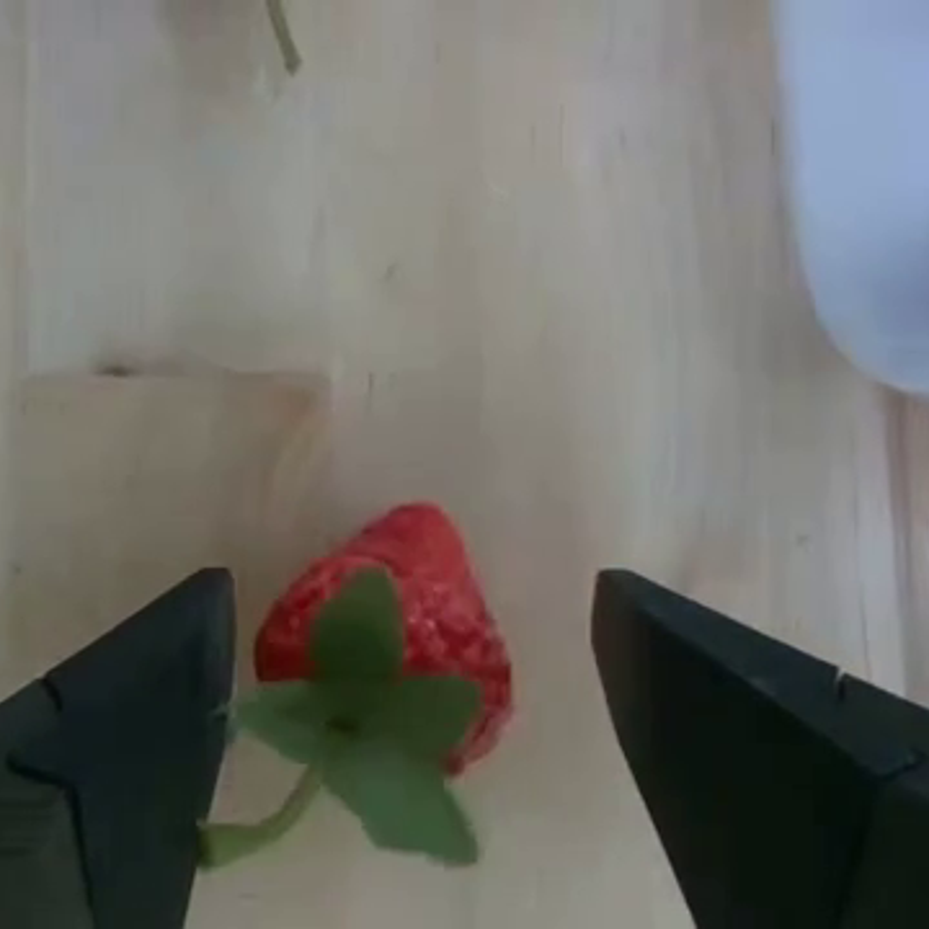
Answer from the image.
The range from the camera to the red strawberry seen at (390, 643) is 10 centimeters.
